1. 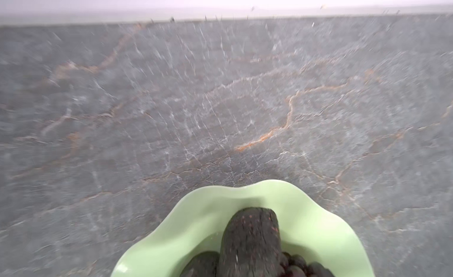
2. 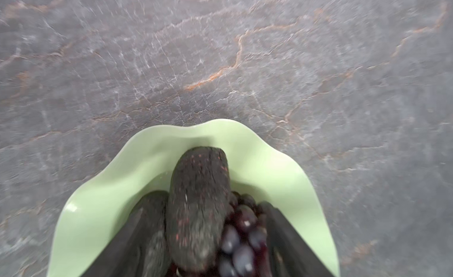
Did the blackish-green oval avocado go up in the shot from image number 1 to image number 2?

yes

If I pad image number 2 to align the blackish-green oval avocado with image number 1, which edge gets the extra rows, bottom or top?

top

